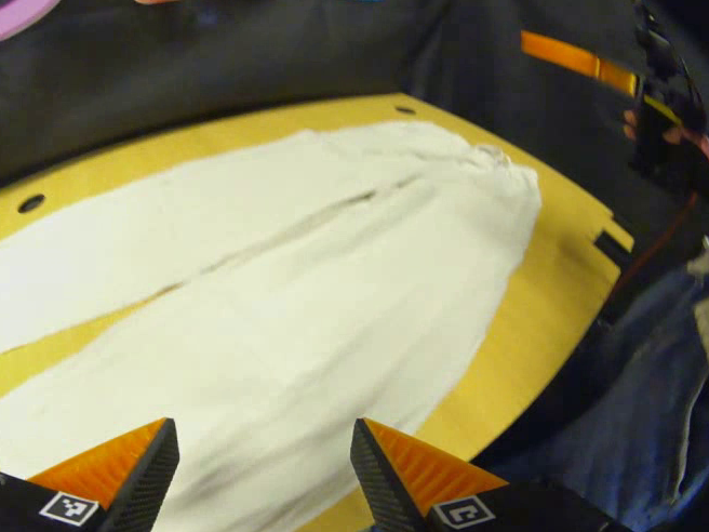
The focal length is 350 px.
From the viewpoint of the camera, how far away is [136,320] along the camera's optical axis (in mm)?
253

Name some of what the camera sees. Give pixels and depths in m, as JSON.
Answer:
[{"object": "white trousers", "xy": [270, 306], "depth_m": 0.286}, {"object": "wooden table", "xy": [527, 287], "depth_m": 0.354}]

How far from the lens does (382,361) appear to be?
261 millimetres

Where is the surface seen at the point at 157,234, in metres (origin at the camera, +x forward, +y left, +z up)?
(0.331, 0.212, 0.043)

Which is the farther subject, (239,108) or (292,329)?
(239,108)

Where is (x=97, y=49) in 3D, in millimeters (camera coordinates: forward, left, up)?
(320, 358, 401)

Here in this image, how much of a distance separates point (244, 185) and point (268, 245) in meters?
0.13

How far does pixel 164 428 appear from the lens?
11.4 cm

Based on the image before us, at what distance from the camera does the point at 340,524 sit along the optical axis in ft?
0.56

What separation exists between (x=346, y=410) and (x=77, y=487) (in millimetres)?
195

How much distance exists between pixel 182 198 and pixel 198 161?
93 millimetres

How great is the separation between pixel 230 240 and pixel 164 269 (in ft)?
0.25

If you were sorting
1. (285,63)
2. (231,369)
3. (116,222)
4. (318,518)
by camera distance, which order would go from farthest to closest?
(285,63), (116,222), (231,369), (318,518)

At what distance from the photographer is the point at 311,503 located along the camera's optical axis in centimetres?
18.1

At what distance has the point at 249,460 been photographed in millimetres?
193

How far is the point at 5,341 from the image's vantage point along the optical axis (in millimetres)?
196

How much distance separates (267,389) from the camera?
0.767 feet

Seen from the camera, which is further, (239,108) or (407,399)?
(239,108)
